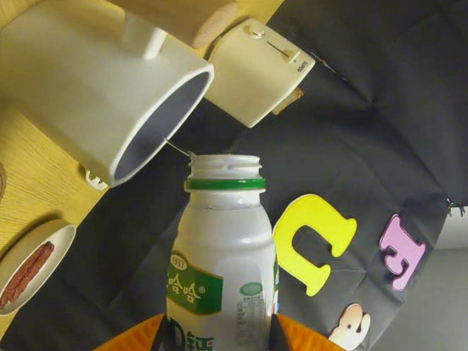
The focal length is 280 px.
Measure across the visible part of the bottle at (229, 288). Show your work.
True size ≈ 4.8 cm
Edges: (166, 286), (274, 290)
Apparent size = √((274 − 166)² + (290 − 286)²) = 108 px
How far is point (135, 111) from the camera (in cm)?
8.9
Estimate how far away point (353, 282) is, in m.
1.040
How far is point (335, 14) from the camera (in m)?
0.691
